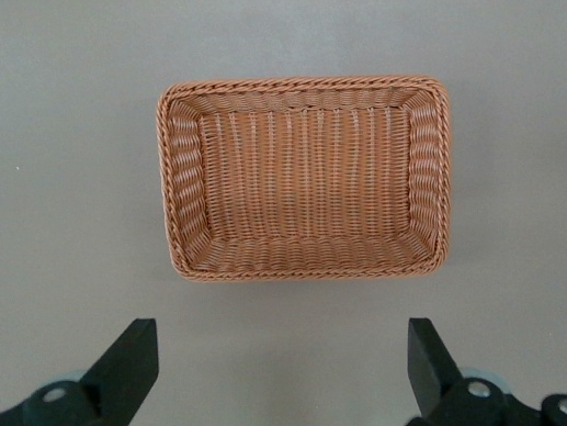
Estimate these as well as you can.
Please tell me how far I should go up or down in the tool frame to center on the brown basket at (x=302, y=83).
0.129 metres up

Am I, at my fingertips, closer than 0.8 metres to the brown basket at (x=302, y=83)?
yes

